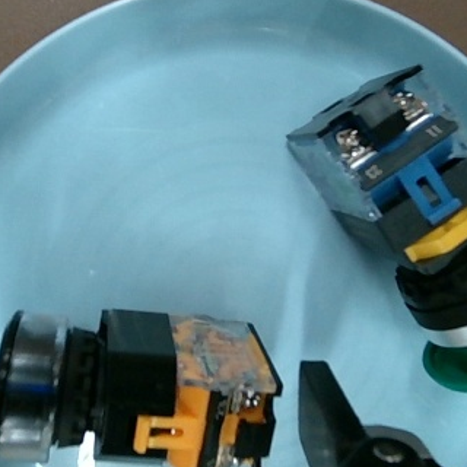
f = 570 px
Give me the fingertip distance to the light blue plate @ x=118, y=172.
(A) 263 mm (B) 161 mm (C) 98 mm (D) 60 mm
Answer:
(D)
